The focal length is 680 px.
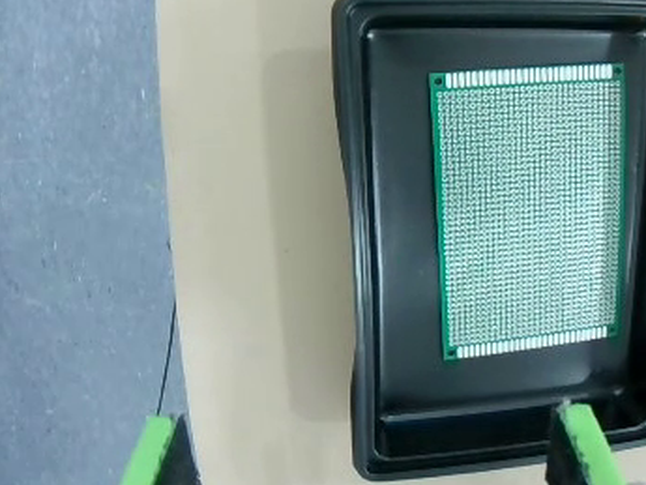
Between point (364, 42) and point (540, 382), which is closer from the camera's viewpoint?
point (364, 42)

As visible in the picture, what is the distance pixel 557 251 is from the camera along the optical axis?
26.8cm

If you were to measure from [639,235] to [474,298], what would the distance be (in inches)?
3.00

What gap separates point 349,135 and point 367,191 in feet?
0.069

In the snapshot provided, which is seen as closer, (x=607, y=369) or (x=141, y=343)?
(x=607, y=369)

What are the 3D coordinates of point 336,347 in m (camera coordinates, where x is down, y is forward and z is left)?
(0.044, 0.279, -0.005)

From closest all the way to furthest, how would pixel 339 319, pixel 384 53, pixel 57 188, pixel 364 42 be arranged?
pixel 364 42
pixel 384 53
pixel 339 319
pixel 57 188

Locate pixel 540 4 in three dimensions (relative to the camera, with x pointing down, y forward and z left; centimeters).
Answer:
(-7.9, 20.6, -7.1)

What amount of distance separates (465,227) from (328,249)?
0.055 metres

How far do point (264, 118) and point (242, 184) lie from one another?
0.087 feet

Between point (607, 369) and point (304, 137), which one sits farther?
point (607, 369)

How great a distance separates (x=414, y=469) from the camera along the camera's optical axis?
265 mm

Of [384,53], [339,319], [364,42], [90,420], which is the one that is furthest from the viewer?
[90,420]

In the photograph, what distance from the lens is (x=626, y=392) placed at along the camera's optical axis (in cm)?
28.3

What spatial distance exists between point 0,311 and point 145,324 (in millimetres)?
294

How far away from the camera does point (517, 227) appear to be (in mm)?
263

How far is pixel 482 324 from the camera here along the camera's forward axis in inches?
10.87

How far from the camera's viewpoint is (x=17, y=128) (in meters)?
1.094

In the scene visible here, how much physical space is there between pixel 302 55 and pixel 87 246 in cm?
101.6

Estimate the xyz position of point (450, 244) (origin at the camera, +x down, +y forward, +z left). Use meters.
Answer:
(0.001, 0.265, -0.050)

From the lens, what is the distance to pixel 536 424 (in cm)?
27.6

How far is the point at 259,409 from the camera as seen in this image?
11.31 inches

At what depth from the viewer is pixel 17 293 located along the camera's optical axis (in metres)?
1.193
